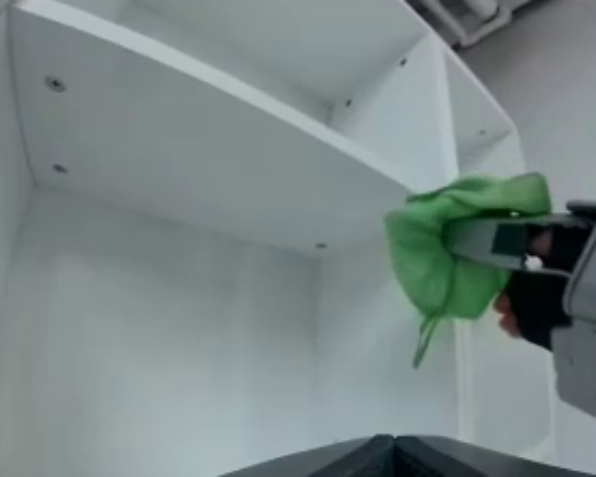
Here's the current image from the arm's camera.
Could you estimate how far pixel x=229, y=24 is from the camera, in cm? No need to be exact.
47 cm
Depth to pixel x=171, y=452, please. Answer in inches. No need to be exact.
13 in
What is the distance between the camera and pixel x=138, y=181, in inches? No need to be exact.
13 in
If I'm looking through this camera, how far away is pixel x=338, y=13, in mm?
438 mm
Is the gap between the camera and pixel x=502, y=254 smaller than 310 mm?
Yes
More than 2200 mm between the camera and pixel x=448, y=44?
No
